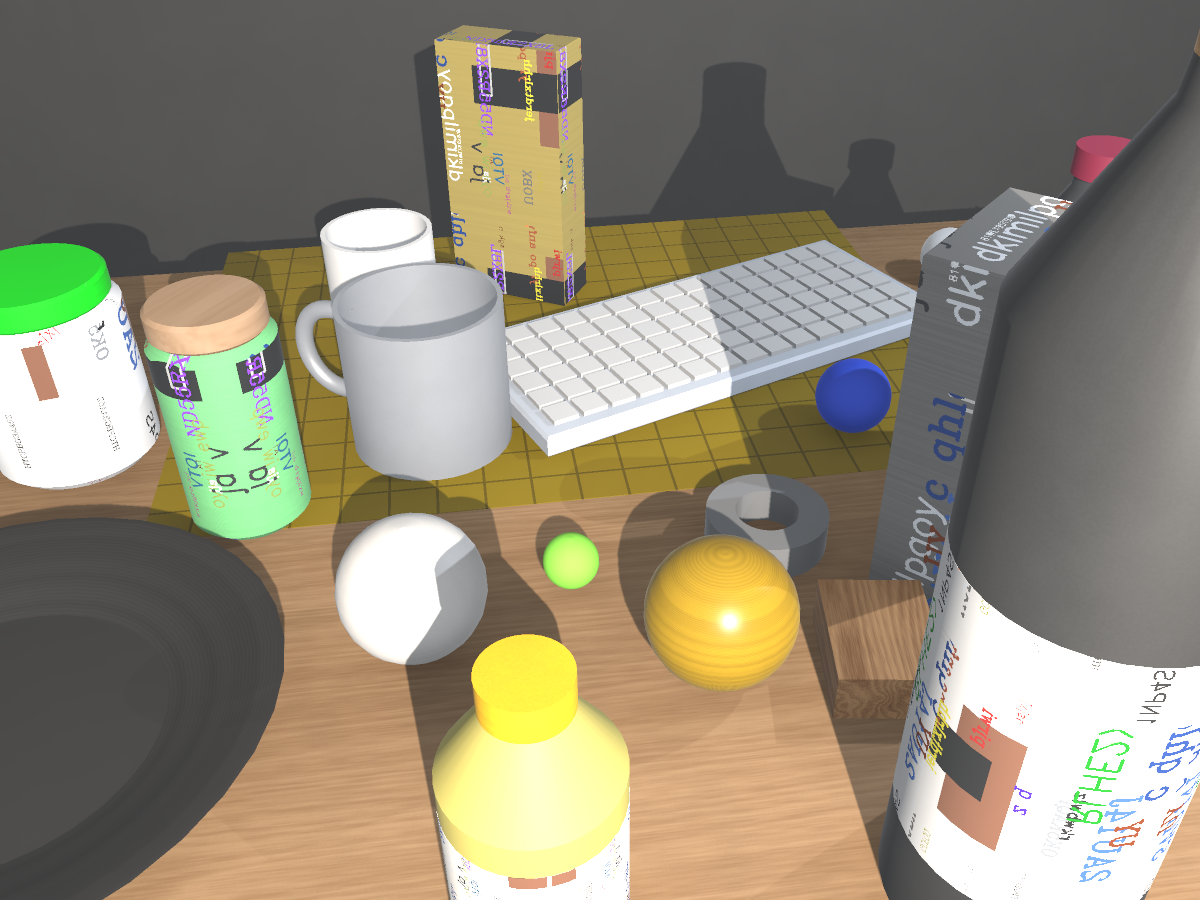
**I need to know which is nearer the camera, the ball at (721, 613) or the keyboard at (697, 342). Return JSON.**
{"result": "ball"}

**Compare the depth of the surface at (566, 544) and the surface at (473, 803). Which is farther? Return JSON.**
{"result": "surface at (566, 544)"}

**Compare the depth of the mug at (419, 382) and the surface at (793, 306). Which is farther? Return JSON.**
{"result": "surface at (793, 306)"}

